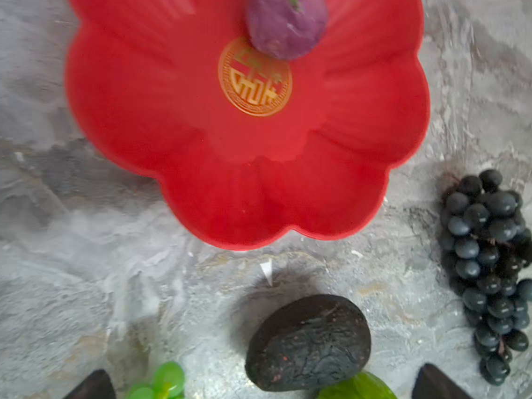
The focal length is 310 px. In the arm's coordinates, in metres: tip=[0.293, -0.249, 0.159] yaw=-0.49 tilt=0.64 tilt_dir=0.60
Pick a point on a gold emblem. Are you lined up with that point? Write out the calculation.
Gold emblem: pixel (254, 76)
Spot straight below the gripper: (201, 294)
Offset right in the picture ≈ 0.038 m
Offset up in the picture ≈ 0.155 m
Picture right, in the arm's axes = (cos(yaw), sin(yaw)) = (cos(-0.49), sin(-0.49)) = (0.882, -0.471)
Picture up, in the arm's axes = (-sin(yaw), cos(yaw)) = (0.471, 0.882)
Move = offset right * picture right + offset up * picture up = 0.038 * (0.882, -0.471) + 0.155 * (0.471, 0.882) = (0.107, 0.119) m
Target = tip + move = (0.293, -0.249) + (0.107, 0.119) = (0.400, -0.130) m
Length of the move = sqrt(0.107^2 + 0.119^2) = 0.160 m
Lined up (within 0.02 m)? 0.160 >= 0.02, so no
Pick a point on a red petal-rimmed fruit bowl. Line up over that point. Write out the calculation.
Red petal-rimmed fruit bowl: pixel (269, 142)
Spot straight below the gripper: (201, 294)
Offset right in the picture ≈ 0.051 m
Offset up in the picture ≈ 0.108 m
Picture right, in the arm's axes = (cos(yaw), sin(yaw)) = (cos(-0.49), sin(-0.49)) = (0.882, -0.471)
Picture up, in the arm's axes = (-sin(yaw), cos(yaw)) = (0.471, 0.882)
Move = offset right * picture right + offset up * picture up = 0.051 * (0.882, -0.471) + 0.108 * (0.471, 0.882) = (0.096, 0.071) m
Target = tip + move = (0.293, -0.249) + (0.096, 0.071) = (0.389, -0.178) m
Length of the move = sqrt(0.096^2 + 0.071^2) = 0.119 m
Lined up before the move (within 0.02 m)? 0.119 >= 0.02, so no
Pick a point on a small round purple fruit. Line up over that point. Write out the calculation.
Small round purple fruit: pixel (285, 4)
Spot straight below the gripper: (201, 294)
Offset right in the picture ≈ 0.043 m
Offset up in the picture ≈ 0.177 m
Picture right, in the arm's axes = (cos(yaw), sin(yaw)) = (cos(-0.49), sin(-0.49)) = (0.882, -0.471)
Picture up, in the arm's axes = (-sin(yaw), cos(yaw)) = (0.471, 0.882)
Move = offset right * picture right + offset up * picture up = 0.043 * (0.882, -0.471) + 0.177 * (0.471, 0.882) = (0.121, 0.136) m
Target = tip + move = (0.293, -0.249) + (0.121, 0.136) = (0.414, -0.113) m
Length of the move = sqrt(0.121^2 + 0.136^2) = 0.182 m
Lined up before the move (within 0.02 m)? 0.182 >= 0.02, so no
